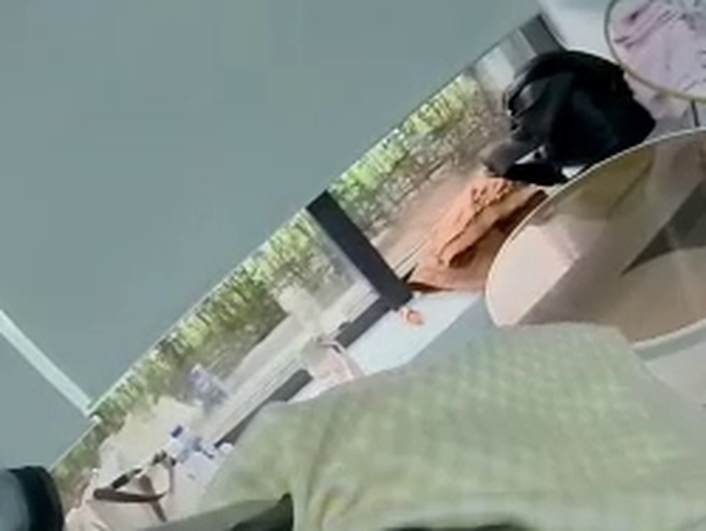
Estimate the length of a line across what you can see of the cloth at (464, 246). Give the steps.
Real size ≈ 33.9 cm
Edges: (435, 290), (507, 181)
Apparent size = √((507 - 435)² + (290 - 181)²) = 131 px
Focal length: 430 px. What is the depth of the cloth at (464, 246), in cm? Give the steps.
Depth = focal length · real size / apparent size = 430 · 33.9 / 131 = 111.3 cm
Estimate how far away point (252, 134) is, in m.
1.020
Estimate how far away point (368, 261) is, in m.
1.181
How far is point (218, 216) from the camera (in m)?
1.044
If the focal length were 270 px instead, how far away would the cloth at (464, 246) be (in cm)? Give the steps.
Depth = focal length · real size / apparent size = 270 · 33.9 / 131 = 69.9 cm
